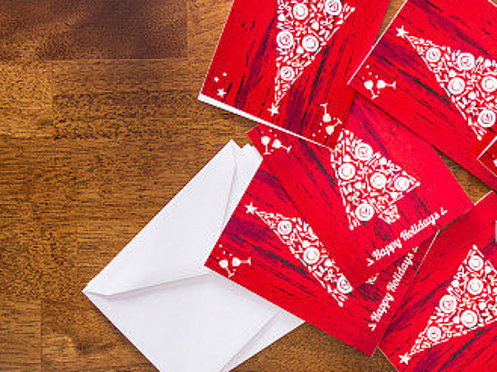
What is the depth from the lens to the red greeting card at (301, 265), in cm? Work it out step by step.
Edge pixels: (232, 212), (401, 301)
Actual span across the line of sight: about 23.7 cm
Apparent span = sqrt((401 - 232)^2 + (301 - 212)^2) = 191 px
Focal length: about 800 px
Depth = focal length * actual span / apparent span = 800 * 23.7 / 191 = 99.3 cm
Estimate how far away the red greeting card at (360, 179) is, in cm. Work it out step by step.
Edge pixels: (259, 124), (368, 279)
Actual span across the line of sight: about 23.4 cm
Apparent span = sqrt((368 - 259)^2 + (279 - 124)^2) = 189 px
Depth = focal length * actual span / apparent span = 800 * 23.4 / 189 = 99.0 cm
